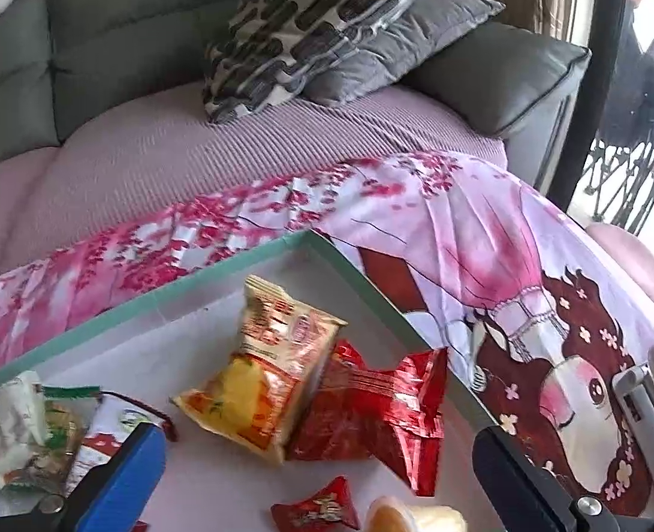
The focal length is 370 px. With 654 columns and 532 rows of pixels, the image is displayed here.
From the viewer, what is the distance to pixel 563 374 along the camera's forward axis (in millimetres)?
206

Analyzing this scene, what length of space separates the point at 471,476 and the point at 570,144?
3.578 ft

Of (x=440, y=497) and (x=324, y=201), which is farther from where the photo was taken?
(x=324, y=201)

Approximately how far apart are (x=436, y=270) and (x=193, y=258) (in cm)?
19.8

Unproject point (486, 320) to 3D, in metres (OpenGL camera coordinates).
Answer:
(0.114, -0.036, -0.243)

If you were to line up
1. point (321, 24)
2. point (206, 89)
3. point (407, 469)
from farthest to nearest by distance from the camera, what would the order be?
point (206, 89) > point (321, 24) > point (407, 469)

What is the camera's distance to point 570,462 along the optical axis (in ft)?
0.532

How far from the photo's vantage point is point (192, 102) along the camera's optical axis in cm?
56.8

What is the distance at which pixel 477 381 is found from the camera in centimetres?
20.9

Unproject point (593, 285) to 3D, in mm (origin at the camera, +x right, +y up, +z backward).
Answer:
(240, -8, -271)

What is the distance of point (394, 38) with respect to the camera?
508 millimetres

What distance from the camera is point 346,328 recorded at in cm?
23.7

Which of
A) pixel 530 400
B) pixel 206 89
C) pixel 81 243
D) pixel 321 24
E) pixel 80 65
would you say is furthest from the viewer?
pixel 80 65

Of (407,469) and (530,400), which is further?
(530,400)

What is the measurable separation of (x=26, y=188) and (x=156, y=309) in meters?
0.603

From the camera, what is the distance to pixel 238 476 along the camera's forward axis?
0.547ft

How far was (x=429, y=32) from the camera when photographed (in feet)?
1.691

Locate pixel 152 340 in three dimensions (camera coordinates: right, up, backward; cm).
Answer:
(-12.2, -4.9, -23.3)

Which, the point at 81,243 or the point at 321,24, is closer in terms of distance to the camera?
the point at 81,243

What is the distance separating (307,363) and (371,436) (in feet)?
0.182

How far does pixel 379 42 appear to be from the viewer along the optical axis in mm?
505

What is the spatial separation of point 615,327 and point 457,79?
48.1 centimetres

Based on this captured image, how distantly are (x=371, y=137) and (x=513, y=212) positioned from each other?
0.723ft
